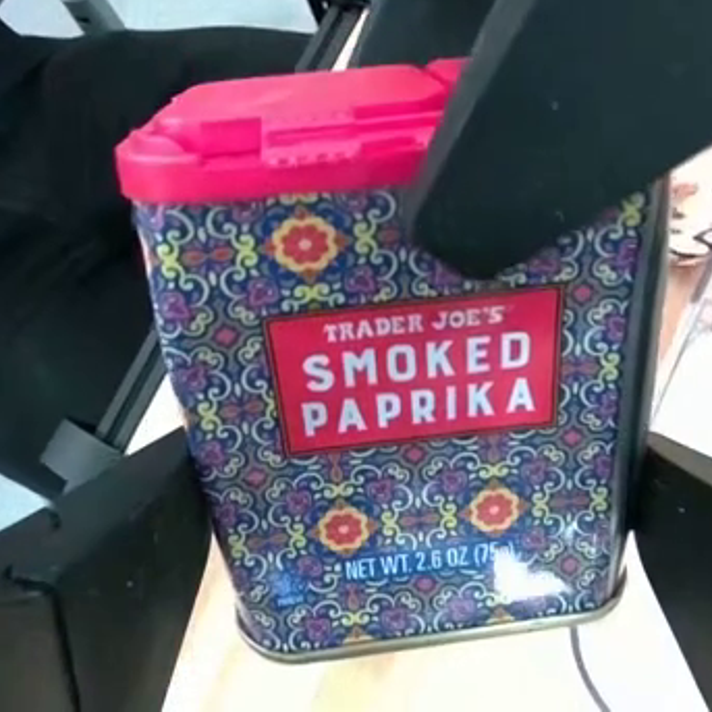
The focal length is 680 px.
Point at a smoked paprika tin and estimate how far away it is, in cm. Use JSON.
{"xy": [414, 399], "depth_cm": 8.6}
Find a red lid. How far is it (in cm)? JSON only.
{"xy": [322, 131], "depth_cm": 7.4}
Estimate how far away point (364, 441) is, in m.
0.089
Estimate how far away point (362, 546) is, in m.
0.096
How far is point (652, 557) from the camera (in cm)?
9.6
